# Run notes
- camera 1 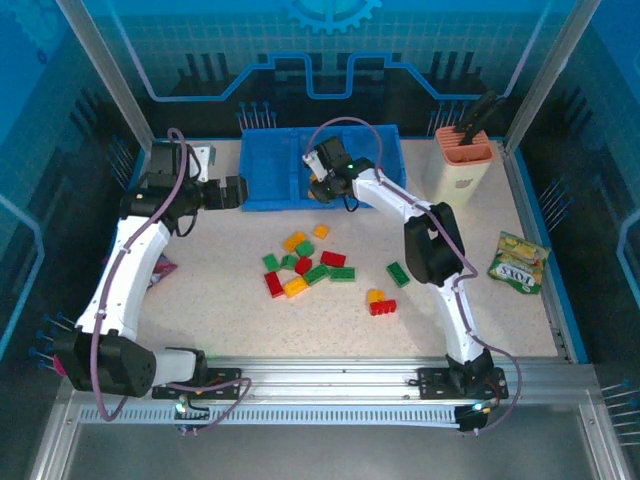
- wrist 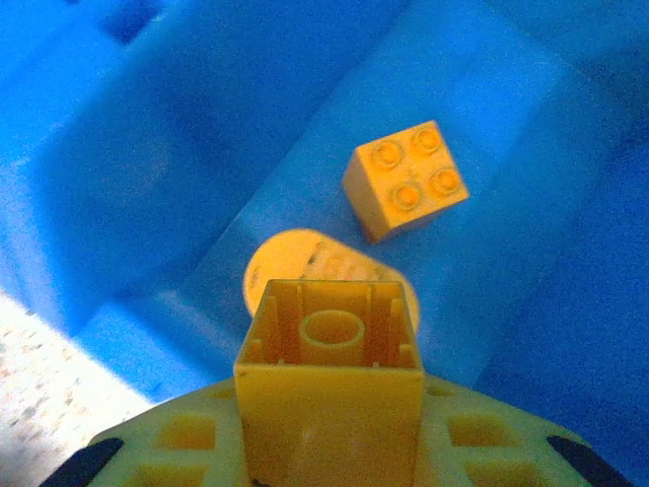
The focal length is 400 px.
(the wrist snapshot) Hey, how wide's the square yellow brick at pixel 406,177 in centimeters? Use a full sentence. Measured across, the square yellow brick at pixel 406,177 comes to 3.1 cm.
